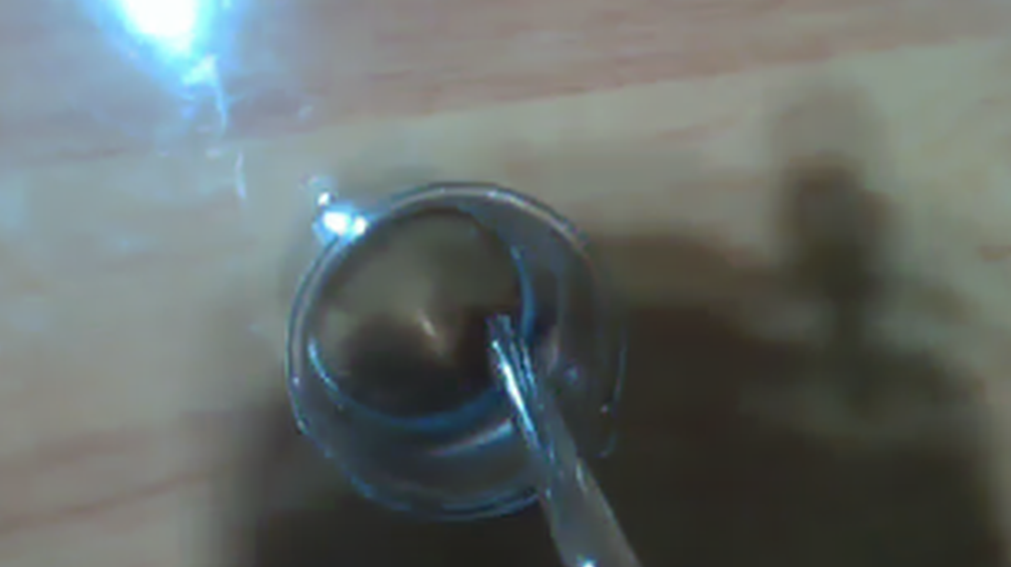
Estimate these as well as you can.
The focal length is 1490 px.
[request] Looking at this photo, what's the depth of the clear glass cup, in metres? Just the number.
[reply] 0.401
